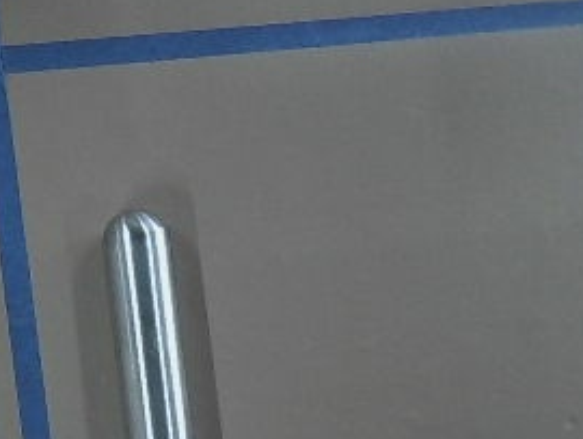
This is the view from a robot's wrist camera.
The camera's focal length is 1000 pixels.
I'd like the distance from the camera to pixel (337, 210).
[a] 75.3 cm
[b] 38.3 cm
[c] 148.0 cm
b
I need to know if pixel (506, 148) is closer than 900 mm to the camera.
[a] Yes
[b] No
a
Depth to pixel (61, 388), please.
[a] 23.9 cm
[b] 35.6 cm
b
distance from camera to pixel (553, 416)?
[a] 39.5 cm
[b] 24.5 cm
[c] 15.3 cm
a
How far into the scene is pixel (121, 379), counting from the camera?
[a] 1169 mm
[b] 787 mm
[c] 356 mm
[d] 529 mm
c
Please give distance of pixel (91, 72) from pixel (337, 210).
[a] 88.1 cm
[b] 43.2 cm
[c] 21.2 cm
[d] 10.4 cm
d
